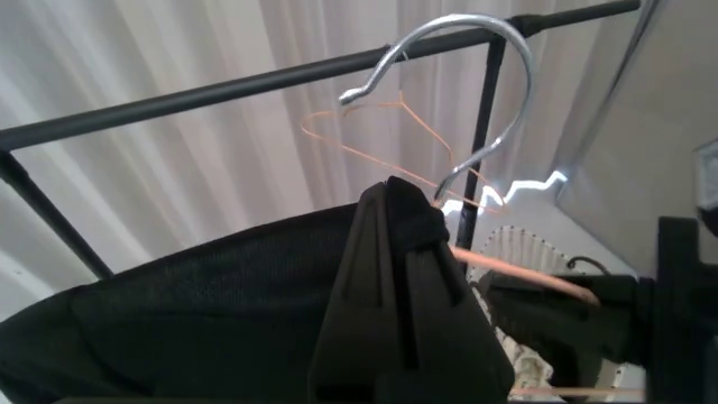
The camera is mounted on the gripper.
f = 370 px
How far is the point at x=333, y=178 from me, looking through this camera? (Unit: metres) I'd say 1.345 m.
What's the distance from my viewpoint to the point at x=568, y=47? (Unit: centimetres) 127.9 cm or so.
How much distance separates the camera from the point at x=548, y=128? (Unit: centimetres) Approximately 151.3 cm.
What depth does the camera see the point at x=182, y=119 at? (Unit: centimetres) Somewhere near 101.9 cm.
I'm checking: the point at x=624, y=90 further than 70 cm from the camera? yes
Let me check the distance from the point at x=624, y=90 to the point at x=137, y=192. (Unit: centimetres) They're about 182.8 cm apart.
